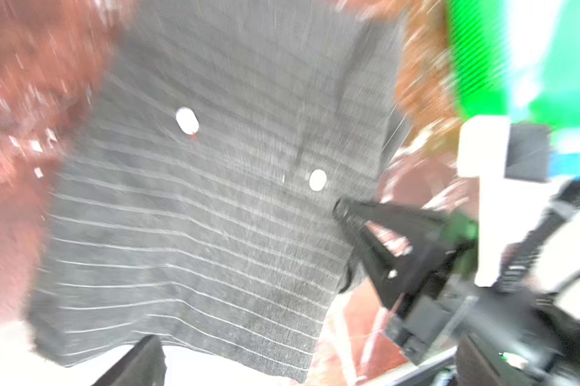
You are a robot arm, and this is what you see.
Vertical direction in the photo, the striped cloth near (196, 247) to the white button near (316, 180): up.
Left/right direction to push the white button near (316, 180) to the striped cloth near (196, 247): left.
